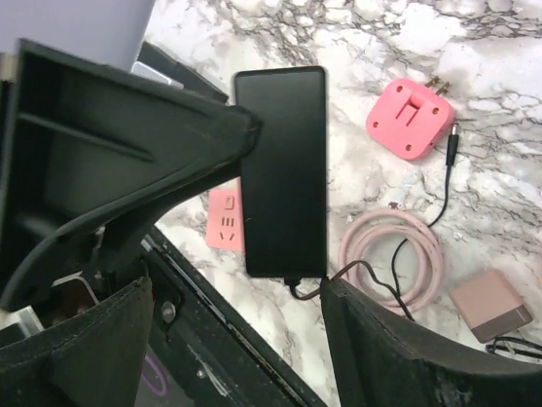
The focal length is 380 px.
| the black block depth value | 124 mm |
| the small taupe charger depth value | 285 mm |
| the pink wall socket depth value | 378 mm |
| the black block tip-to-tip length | 71 mm |
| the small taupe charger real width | 42 mm |
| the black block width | 27 mm |
